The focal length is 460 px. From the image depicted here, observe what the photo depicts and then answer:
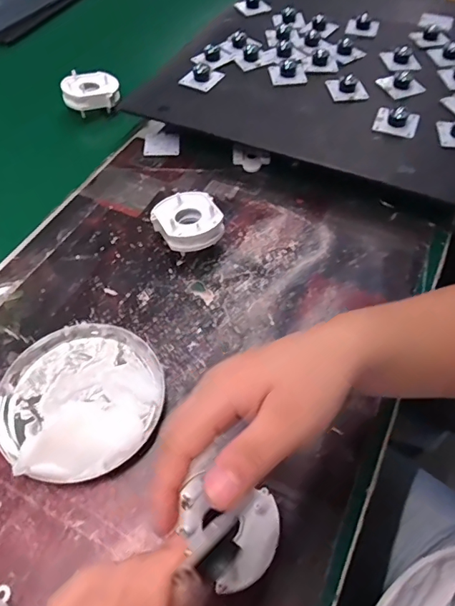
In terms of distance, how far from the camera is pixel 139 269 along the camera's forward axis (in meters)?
0.447

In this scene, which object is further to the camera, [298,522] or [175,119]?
[175,119]

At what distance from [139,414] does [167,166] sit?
0.308m

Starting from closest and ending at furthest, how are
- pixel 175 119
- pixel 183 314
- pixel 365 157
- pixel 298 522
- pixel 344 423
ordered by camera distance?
pixel 298 522, pixel 344 423, pixel 183 314, pixel 365 157, pixel 175 119

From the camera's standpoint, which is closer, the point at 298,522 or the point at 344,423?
the point at 298,522

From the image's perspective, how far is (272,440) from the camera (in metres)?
0.202

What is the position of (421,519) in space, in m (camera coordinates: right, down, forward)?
(0.207, 0.231, 0.488)

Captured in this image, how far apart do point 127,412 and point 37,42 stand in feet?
2.240

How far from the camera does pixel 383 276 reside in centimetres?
43.8

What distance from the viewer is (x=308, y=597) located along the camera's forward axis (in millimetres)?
288

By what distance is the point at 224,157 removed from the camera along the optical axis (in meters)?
0.545

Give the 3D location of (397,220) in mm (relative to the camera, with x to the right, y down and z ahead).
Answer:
(180, -87, 484)

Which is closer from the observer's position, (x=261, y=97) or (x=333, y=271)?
(x=333, y=271)

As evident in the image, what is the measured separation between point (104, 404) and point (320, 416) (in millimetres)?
199

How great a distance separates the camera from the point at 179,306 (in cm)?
42.1

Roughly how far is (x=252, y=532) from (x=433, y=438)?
0.643 meters

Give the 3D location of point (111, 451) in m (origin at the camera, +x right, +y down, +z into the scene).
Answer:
(-0.084, 0.107, 0.331)

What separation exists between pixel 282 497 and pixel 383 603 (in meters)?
0.205

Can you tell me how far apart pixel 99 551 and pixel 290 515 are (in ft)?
0.429

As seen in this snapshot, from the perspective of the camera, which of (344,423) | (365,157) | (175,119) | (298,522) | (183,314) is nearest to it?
(298,522)

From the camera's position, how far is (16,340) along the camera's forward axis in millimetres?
400

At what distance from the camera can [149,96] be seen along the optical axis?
0.557m

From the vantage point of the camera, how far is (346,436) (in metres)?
0.346
